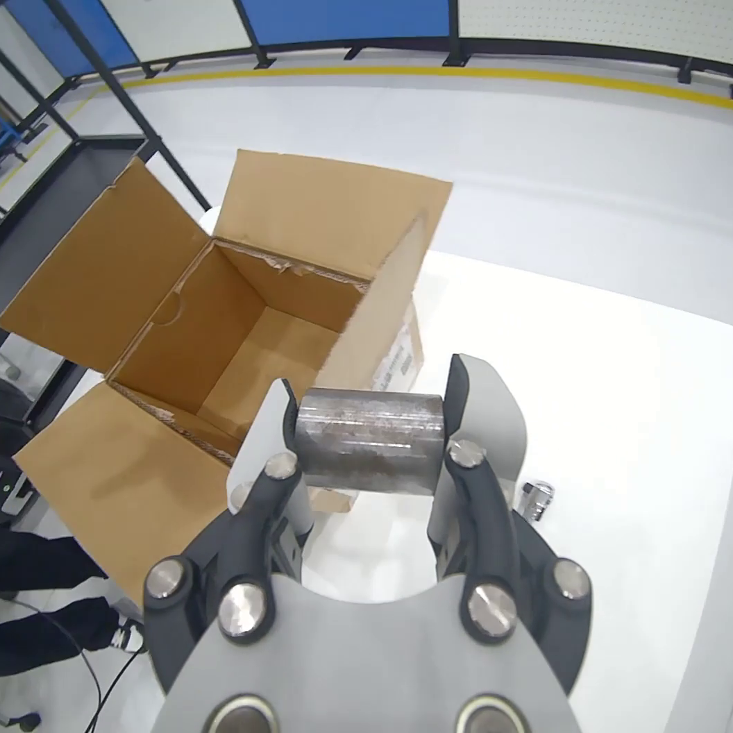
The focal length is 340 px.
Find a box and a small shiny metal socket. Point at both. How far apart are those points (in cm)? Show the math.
Box: at (156, 291), depth ≈ 41.4 cm
Small shiny metal socket: at (538, 500), depth ≈ 36.8 cm
Offset across the image ≈ 51.8 cm
Depth offset = 41.4 − 36.8 = 4.6 cm
Straight-line distance = √(offset across the image² + depth offset²) = √(51.8² + 4.6²) = 52.0 cm
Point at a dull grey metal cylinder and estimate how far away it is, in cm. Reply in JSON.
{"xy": [369, 445], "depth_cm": 10.7}
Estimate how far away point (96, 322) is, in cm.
37.0
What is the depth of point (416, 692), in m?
0.048
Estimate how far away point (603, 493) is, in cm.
37.6
